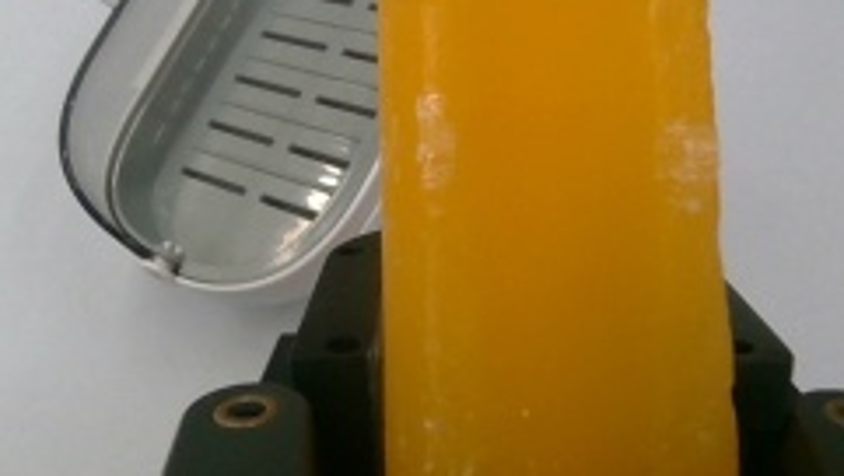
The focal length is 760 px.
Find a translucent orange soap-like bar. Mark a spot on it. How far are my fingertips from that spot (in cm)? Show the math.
Where the fingertips would meet: pixel (492, 282), depth ≈ 10.8 cm
Translucent orange soap-like bar: pixel (558, 355), depth ≈ 7.4 cm
Ahead = object depth − fingertip depth = 7.4 − 10.8 = -3.4 cm
Right of the fingertips ≈ 0.5 cm
Down from the fingertips ≈ 0.9 cm
Total distance = √(ahead² + right² + down²) = √((-3.4)² + 0.5² + 0.9²) = 3.6 cm
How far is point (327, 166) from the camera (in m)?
0.206
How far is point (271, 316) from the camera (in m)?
0.242
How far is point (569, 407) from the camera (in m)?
0.074
